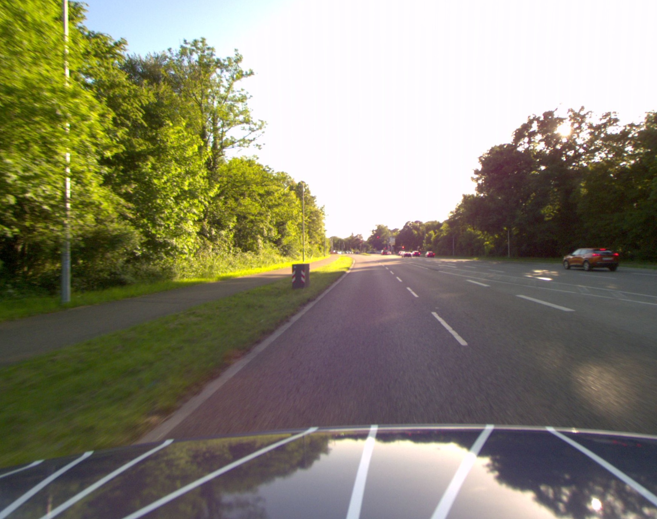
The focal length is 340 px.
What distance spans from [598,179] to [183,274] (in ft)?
122

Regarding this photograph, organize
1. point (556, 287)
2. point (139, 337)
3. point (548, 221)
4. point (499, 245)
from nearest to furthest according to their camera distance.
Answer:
point (139, 337), point (556, 287), point (548, 221), point (499, 245)

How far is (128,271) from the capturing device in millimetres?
14439

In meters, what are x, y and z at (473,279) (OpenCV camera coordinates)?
(7.77, 1.09, 17.29)

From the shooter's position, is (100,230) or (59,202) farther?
(100,230)

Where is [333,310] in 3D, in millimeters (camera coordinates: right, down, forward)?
(236, 1483, 10002)

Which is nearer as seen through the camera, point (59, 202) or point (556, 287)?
point (59, 202)

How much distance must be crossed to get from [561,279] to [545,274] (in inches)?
157

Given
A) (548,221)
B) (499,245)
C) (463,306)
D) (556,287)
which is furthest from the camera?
(499,245)

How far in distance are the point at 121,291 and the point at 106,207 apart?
3.60 meters

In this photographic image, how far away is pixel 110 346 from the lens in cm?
676

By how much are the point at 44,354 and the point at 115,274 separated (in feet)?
25.4

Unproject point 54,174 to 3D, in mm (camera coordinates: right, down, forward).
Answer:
(-6859, -2182, 9779)

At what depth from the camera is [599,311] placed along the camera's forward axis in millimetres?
7913

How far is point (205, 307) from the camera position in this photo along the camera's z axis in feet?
36.4

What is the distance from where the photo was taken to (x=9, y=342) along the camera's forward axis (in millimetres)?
7257

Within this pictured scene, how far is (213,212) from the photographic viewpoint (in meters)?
23.7

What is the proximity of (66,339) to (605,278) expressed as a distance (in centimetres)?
2126

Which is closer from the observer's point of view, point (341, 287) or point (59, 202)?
point (59, 202)

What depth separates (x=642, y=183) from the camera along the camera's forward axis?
25.3 m

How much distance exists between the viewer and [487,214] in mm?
40154

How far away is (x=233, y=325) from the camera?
8406 mm

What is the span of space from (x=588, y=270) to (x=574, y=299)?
1634 centimetres
